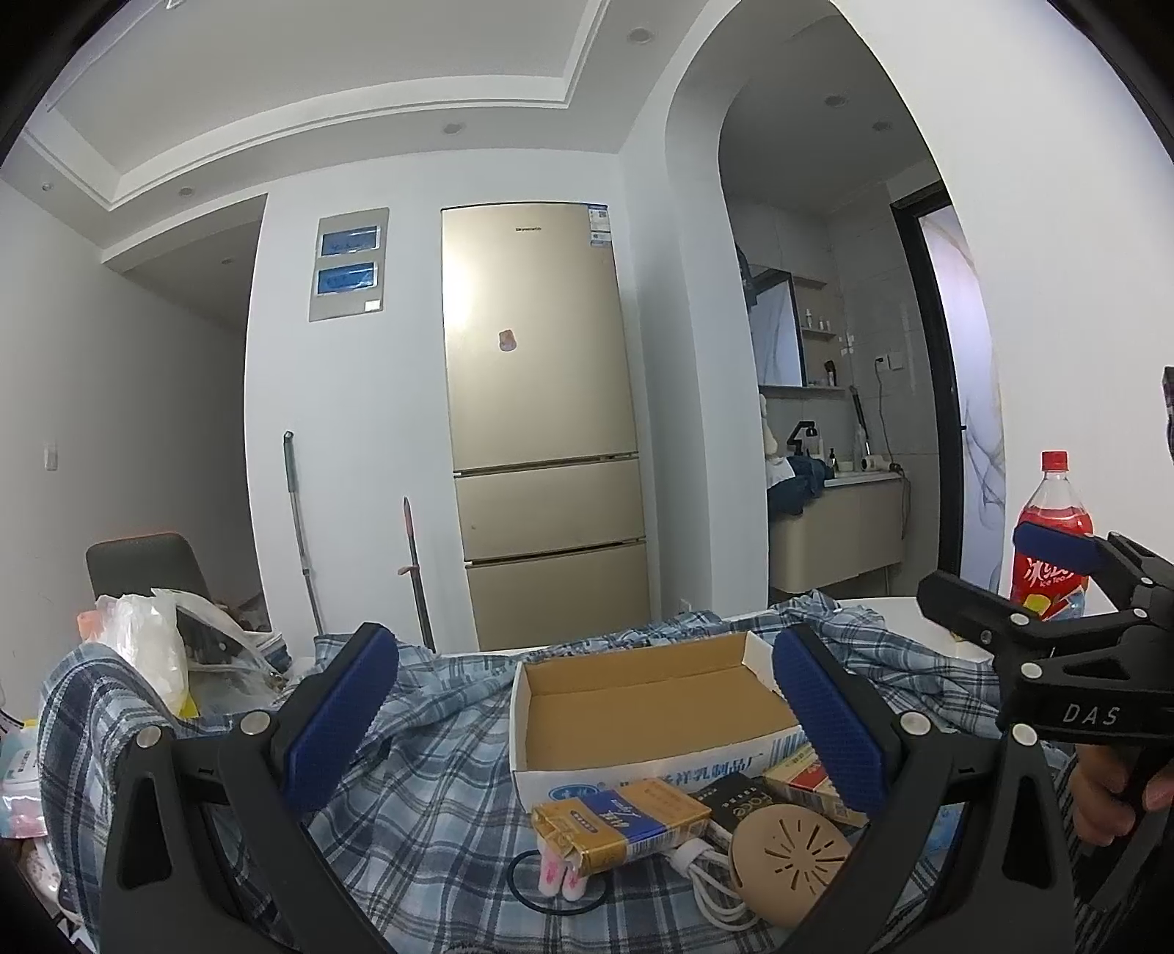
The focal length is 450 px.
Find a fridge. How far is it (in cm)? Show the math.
Location: (540, 392)
Edges: (451, 431), (633, 413)
Apparent size = √((633 − 451)² + (431 − 413)²) = 183 px
Real size ≈ 50.9 cm
Depth = focal length × real size ÷ apparent size = 450 × 50.9 ÷ 183 = 125.2 cm
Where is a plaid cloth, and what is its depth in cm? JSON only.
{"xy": [422, 829], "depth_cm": 22.1}
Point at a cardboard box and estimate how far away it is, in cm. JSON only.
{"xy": [690, 713], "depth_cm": 35.9}
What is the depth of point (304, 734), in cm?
6.4
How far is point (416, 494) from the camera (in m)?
1.622
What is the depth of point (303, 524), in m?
1.518
